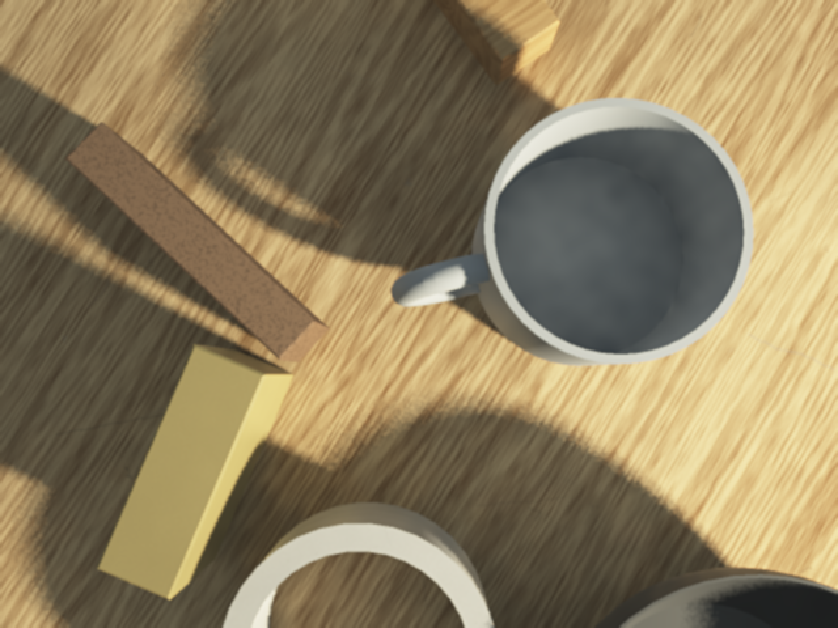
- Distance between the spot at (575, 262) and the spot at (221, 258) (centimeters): 14
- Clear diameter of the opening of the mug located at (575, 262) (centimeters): 8
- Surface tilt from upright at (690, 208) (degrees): 0
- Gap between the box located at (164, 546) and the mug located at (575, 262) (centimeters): 5
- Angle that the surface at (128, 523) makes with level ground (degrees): 0
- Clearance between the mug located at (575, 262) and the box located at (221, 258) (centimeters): 3
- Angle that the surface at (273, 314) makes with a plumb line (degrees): 90
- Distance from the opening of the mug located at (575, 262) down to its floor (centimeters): 6
